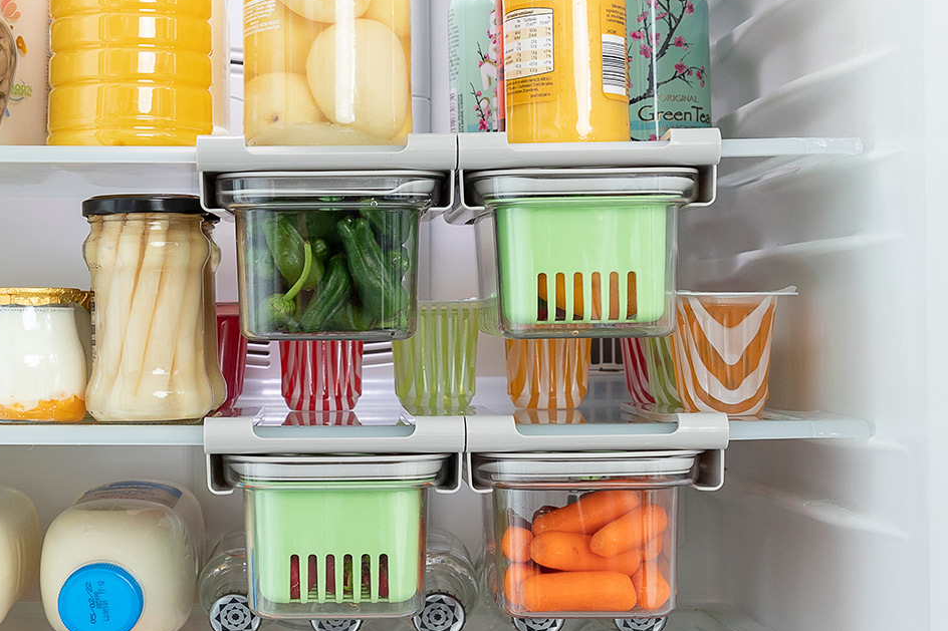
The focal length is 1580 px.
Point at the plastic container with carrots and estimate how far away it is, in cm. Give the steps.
Location: (582, 532)
Opposite edges: (489, 539), (675, 527)
Size in pixels = √((675 - 489)² + (539 - 527)²) = 186 px
Actual size ≈ 10.4 cm
Depth = focal length · actual size / size in pixels = 1580 · 10.4 / 186 = 88.3 cm
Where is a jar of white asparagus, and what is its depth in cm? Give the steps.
Location: (152, 310)
Opposite edges: (147, 198), (159, 421)
Size in pixels = √((159 - 147)² + (421 - 198)²) = 223 px
Actual size ≈ 12.6 cm
Depth = focal length · actual size / size in pixels = 1580 · 12.6 / 223 = 89.3 cm
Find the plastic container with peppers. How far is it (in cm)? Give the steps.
Location: (327, 255)
Opposite edges: (238, 250), (414, 262)
Size in pixels = √((414 - 238)² + (262 - 250)²) = 176 px
Actual size ≈ 9.6 cm
Depth = focal length · actual size / size in pixels = 1580 · 9.6 / 176 = 86.2 cm
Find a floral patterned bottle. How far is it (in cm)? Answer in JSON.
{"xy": [658, 7], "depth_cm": 95.8}
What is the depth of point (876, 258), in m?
0.873
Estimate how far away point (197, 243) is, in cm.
89.6
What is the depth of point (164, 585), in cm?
93.0
